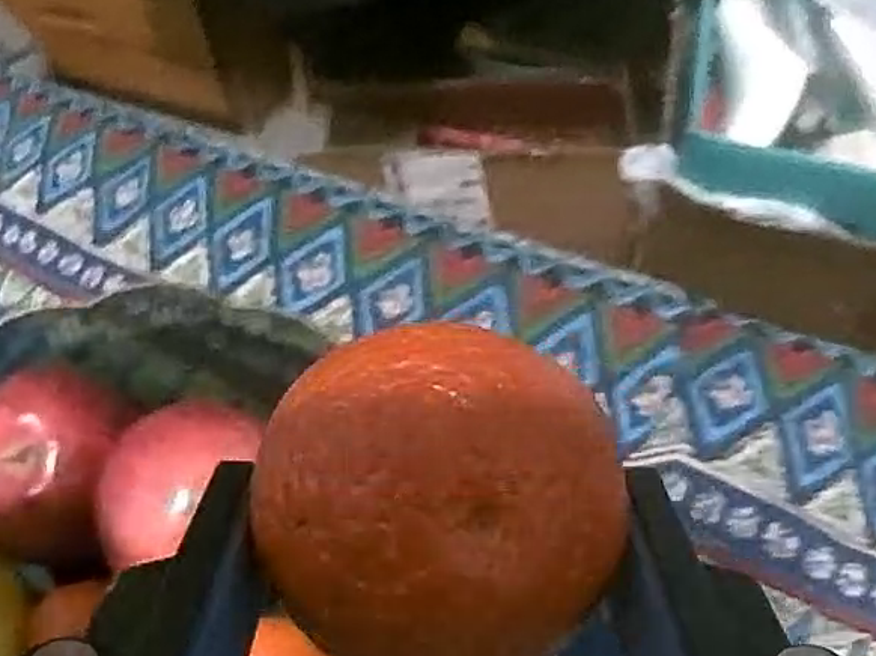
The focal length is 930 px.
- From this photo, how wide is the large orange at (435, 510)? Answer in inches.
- 1.6in
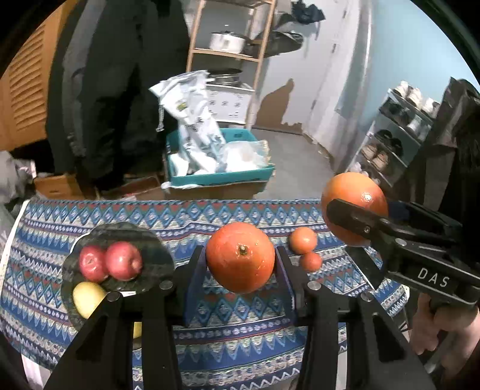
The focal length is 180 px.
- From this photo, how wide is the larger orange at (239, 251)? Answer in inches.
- 1.6in
